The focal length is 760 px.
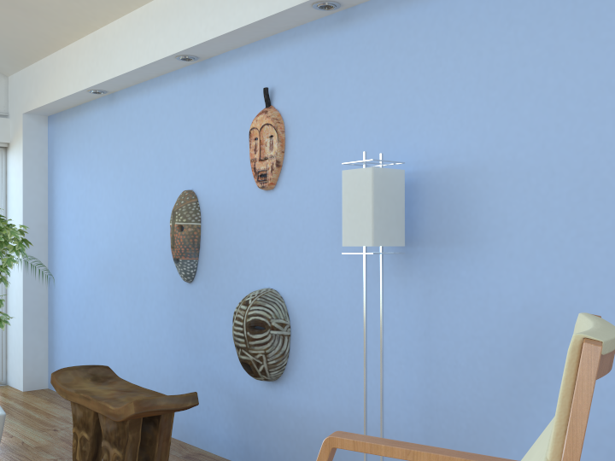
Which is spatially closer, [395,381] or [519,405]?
[519,405]

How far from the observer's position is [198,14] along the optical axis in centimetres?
396

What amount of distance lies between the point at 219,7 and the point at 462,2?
1425 millimetres

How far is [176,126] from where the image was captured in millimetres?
4540

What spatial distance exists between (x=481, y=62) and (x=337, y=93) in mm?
800

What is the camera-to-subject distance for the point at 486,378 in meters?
2.74

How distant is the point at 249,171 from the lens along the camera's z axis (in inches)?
155

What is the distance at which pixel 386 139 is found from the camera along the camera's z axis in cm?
316

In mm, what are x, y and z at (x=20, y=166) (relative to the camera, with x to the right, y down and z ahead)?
(-2278, -505, 6080)

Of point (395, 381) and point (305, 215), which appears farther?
point (305, 215)

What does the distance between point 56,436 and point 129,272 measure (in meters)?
1.11

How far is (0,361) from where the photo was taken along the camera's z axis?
6.31m

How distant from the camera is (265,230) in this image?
3.82 m

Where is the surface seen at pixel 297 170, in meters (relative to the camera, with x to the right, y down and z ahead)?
(-0.05, -0.29, 3.62)

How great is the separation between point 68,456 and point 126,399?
0.92 meters

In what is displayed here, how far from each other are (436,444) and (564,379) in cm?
154

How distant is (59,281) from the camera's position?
19.6ft

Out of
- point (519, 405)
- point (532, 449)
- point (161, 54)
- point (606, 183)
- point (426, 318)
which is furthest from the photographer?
point (161, 54)

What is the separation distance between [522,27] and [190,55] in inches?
82.7

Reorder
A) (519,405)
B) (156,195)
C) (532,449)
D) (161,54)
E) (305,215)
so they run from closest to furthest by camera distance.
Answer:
(532,449) → (519,405) → (305,215) → (161,54) → (156,195)

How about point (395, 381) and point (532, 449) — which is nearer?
point (532, 449)

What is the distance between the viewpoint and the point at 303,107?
359cm

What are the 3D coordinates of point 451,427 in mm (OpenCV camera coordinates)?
(549, 751, 2867)
